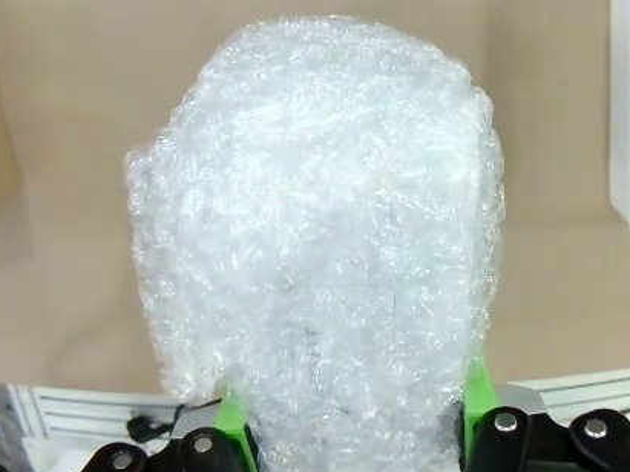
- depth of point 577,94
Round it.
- Roughly 19in.
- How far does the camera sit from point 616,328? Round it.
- Roughly 22in.
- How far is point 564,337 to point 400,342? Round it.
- Roughly 21in.
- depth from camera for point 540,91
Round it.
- Roughly 19in.
